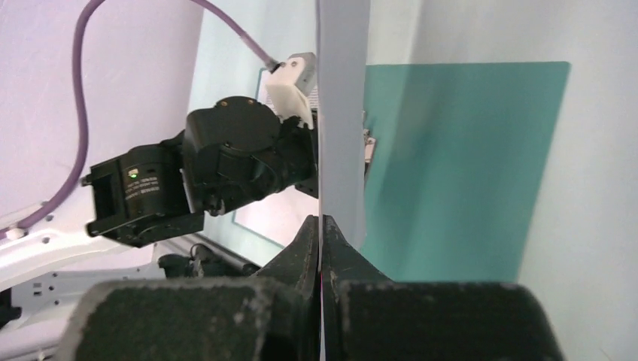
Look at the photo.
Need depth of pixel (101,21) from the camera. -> around 67.9 cm
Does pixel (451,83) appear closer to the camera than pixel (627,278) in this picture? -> nope
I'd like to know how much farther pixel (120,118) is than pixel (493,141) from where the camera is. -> around 38.0 cm
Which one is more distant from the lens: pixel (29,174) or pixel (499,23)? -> pixel (29,174)
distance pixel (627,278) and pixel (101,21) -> around 92.9 cm
